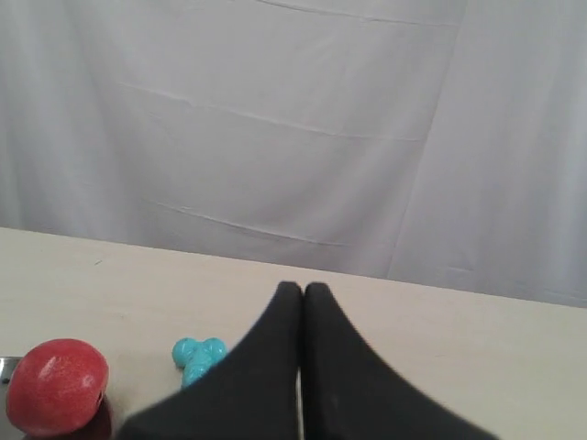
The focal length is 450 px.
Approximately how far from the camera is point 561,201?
38.82 inches

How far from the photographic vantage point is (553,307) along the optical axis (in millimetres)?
691

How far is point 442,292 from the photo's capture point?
70.7cm

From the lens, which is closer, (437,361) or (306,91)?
(437,361)

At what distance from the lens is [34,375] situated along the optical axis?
0.38m

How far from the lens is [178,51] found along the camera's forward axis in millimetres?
984

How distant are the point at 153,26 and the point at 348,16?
0.41m

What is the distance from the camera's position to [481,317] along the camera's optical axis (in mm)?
651

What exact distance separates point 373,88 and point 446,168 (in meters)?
0.24

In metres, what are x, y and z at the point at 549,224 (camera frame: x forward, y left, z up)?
(1.016, -0.573, -0.051)

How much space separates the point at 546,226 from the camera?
1.02 meters

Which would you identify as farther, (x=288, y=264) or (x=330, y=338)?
(x=288, y=264)

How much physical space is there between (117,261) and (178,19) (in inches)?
21.17

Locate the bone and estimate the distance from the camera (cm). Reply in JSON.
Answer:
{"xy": [195, 358], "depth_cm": 48.4}

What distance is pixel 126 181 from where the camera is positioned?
1.09 m

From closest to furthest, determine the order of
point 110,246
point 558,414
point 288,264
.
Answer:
point 558,414 → point 110,246 → point 288,264

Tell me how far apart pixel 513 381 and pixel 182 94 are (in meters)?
0.83

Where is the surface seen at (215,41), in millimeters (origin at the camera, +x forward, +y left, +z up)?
(974, 166, 343)
